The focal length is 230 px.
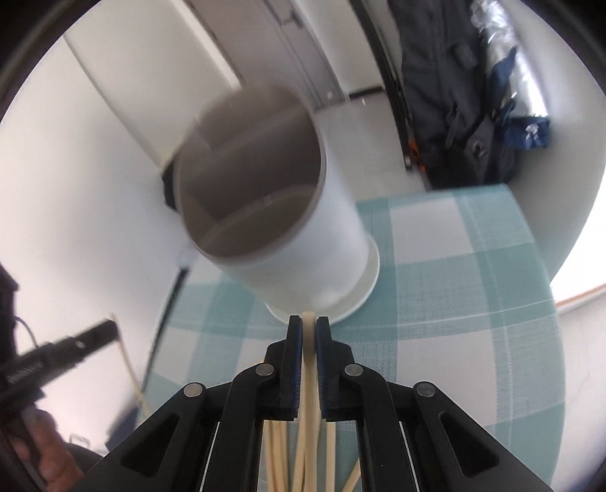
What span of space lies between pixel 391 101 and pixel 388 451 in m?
0.935

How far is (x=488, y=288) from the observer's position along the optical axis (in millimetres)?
134

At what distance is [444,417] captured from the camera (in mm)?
49

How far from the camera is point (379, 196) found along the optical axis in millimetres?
865

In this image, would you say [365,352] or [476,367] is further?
[365,352]

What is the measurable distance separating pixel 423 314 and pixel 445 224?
3.54 inches

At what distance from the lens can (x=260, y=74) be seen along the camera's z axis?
1.690 m

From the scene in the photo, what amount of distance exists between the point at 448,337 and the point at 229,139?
209 mm

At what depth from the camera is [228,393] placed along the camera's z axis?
6.2cm

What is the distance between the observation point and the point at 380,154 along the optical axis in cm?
105.2

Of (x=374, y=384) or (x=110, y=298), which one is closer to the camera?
(x=374, y=384)

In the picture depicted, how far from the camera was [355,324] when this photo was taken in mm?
169

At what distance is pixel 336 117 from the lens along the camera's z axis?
1647 millimetres

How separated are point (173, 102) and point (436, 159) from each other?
1.606m

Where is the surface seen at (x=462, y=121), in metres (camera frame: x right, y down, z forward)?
(0.211, -0.195, 0.227)

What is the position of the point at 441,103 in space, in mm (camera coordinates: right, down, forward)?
(187, -227, 236)

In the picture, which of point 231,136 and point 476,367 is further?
point 231,136
